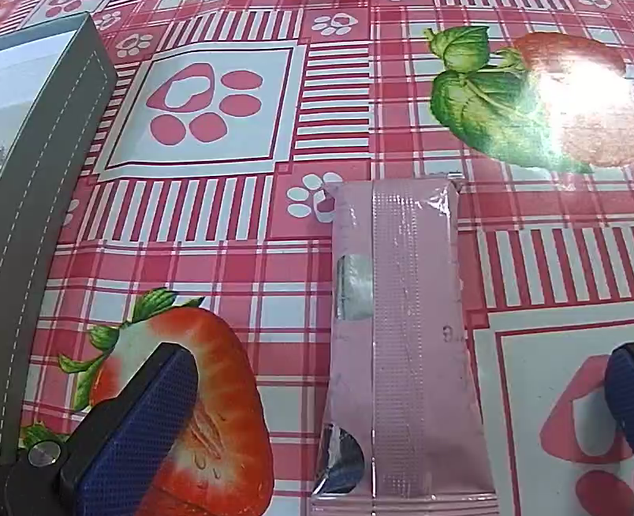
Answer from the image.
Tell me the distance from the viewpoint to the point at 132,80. 18.5 centimeters.
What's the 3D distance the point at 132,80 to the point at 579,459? 20.5 centimeters.
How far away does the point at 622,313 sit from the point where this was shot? 10.8 centimeters.
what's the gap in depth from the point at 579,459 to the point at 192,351 2.9 centimeters.
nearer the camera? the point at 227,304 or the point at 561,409 The point at 561,409.
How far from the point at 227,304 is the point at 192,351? 1.6 centimeters.
